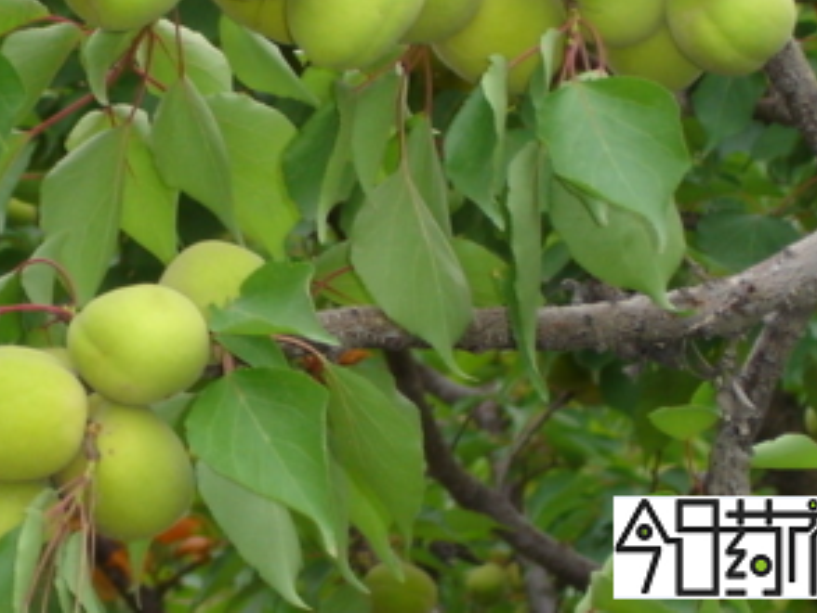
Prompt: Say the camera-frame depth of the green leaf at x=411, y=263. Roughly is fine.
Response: About 76cm

